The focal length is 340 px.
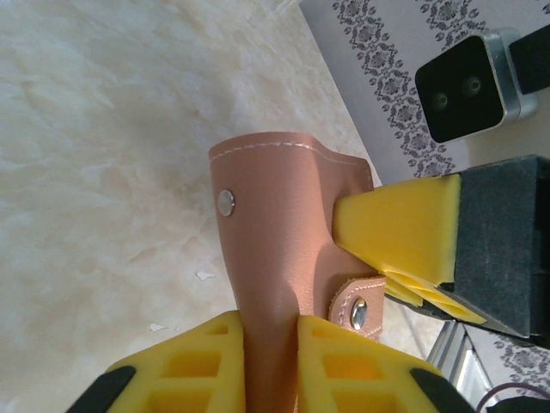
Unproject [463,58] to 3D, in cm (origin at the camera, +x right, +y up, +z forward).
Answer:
(8.8, 6.8, 15.1)

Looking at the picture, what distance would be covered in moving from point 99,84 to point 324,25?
1.961 feet

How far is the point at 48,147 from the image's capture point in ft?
0.671

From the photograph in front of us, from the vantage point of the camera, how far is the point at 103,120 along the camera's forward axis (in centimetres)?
24.0

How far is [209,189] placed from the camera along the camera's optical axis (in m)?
0.289

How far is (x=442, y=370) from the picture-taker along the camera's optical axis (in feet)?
1.593

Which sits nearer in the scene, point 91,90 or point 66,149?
point 66,149

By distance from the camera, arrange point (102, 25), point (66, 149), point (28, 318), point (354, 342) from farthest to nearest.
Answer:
1. point (102, 25)
2. point (66, 149)
3. point (28, 318)
4. point (354, 342)

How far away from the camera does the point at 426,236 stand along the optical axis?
0.333 ft

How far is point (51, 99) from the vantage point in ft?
0.714

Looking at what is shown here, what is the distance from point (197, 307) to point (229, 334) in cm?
16.7

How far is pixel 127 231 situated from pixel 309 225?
16.8 cm

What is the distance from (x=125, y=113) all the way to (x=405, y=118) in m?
0.537

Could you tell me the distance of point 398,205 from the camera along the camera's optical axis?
10.6 centimetres

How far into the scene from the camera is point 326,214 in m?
0.103

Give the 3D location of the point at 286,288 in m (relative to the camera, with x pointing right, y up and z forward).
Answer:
(0.004, -0.019, 0.082)

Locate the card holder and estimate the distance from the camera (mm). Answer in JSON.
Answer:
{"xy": [275, 259], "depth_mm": 81}

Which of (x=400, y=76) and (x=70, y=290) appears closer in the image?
(x=70, y=290)
